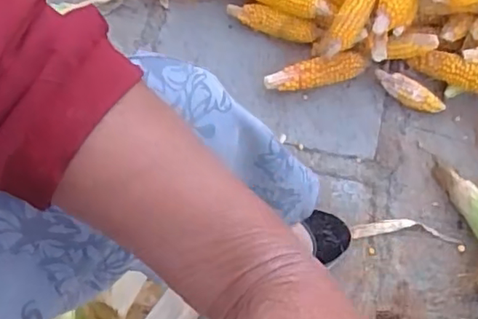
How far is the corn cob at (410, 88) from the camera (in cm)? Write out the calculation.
Endpoints: (375, 70), (441, 111)
Real span ≈ 12.1 cm
Apparent span = √((441 - 375)² + (111 - 70)²) = 78 px
Focal length ≈ 580 px
Distance = focal length · real span / apparent span = 580 · 12.1 / 78 = 90.0 cm
